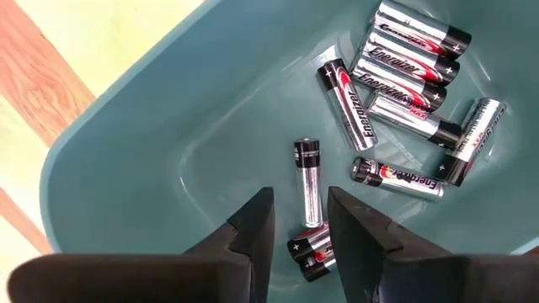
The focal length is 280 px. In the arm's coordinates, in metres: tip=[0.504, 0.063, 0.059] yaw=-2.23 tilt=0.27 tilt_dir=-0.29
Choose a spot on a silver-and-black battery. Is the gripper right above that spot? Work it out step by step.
Silver-and-black battery: at (306, 146)
Going straight down, the gripper lands at: (298, 177)
Offset right in the image ≈ 0.004 m
Offset up in the image ≈ 0.018 m
Image right, in the arm's axes = (cos(yaw), sin(yaw)) = (cos(-2.23), sin(-2.23)) = (-0.612, -0.790)
Image up, in the arm's axes = (-sin(yaw), cos(yaw)) = (0.790, -0.612)
Move = offset right · image right + offset up · image up = 0.004 · (-0.612, -0.790) + 0.018 · (0.790, -0.612) = (0.012, -0.014) m
Target = tip + move = (0.504, 0.063) + (0.012, -0.014) = (0.516, 0.049) m
Distance to move = √(0.012² + (-0.014)²) = 0.018 m
Lined up (within 0.02 m)? 0.018 < 0.02, so yes
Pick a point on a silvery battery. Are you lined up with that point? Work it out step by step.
Silvery battery: at (373, 173)
Going straight down, the gripper lands at: (298, 177)
Offset right in the image ≈ 0.041 m
Offset up in the image ≈ 0.003 m
Image right, in the arm's axes = (cos(yaw), sin(yaw)) = (cos(-2.23), sin(-2.23)) = (-0.612, -0.790)
Image up, in the arm's axes = (-sin(yaw), cos(yaw)) = (0.790, -0.612)
Move = offset right · image right + offset up · image up = 0.041 · (-0.612, -0.790) + 0.003 · (0.790, -0.612) = (-0.023, -0.034) m
Target = tip + move = (0.504, 0.063) + (-0.023, -0.034) = (0.481, 0.029) m
Distance to move = √((-0.023)² + (-0.034)²) = 0.041 m
Lined up (within 0.02 m)? 0.041 ≥ 0.02, so no
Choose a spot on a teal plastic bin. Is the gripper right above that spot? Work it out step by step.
Teal plastic bin: at (177, 146)
Going straight down, the gripper lands at: (298, 177)
Offset right in the image ≈ -0.070 m
Offset up in the image ≈ 0.017 m
Image right, in the arm's axes = (cos(yaw), sin(yaw)) = (cos(-2.23), sin(-2.23)) = (-0.612, -0.790)
Image up, in the arm's axes = (-sin(yaw), cos(yaw)) = (0.790, -0.612)
Move = offset right · image right + offset up · image up = -0.070 · (-0.612, -0.790) + 0.017 · (0.790, -0.612) = (0.056, 0.045) m
Target = tip + move = (0.504, 0.063) + (0.056, 0.045) = (0.560, 0.108) m
Distance to move = √(0.056² + 0.045²) = 0.072 m
Lined up (within 0.02 m)? 0.072 ≥ 0.02, so no
